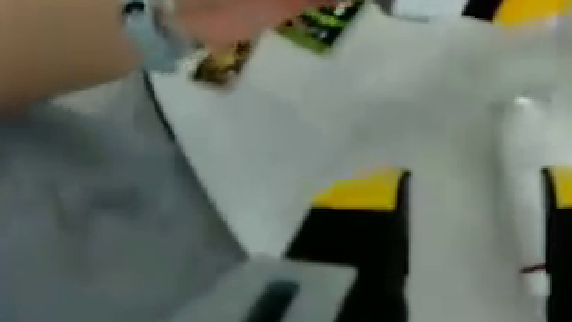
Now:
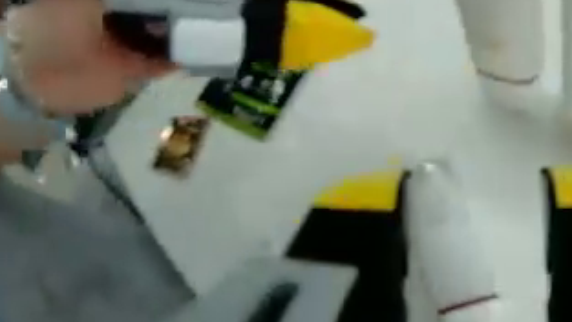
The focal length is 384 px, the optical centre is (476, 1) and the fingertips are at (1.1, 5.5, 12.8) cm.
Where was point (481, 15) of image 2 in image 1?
out of view
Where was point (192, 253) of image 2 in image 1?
[225, 177]
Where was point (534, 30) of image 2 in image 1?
out of view
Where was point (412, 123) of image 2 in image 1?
[494, 51]
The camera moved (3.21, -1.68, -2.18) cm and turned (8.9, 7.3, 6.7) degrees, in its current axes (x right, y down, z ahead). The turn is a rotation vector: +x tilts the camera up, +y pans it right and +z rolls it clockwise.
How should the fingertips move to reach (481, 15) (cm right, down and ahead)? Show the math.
Match in image 1: out of view, so can't triangulate
Depth by eye ~ 19.5 cm
Right of the camera = (x - centre x) * depth / focal length = (481 - 476) * 19.5 / 384 = 0.3 cm
Down from the camera = (y - centre y) * depth / focal length = (15 - 1) * 19.5 / 384 = 0.7 cm
Offset = (right, down, depth) - fingertips = (0.3, 0.7, 19.5) - (1.1, 5.5, 12.8) = (-0.8, -4.8, 6.7) cm
Between the fingers? no
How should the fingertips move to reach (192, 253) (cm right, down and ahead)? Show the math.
Match in image 1: (225, 177)
Lens distortion: too large to triangulate
Depth by eye ~ 16.9 cm
Right of the camera ~ -20.1 cm
Down from the camera ~ 17.9 cm
Offset = (right, down, depth) - fingertips = (-20.1, 17.9, 16.9) - (1.1, 5.5, 12.8) = (-21.2, 12.4, 4.1) cm
Between the fingers? no
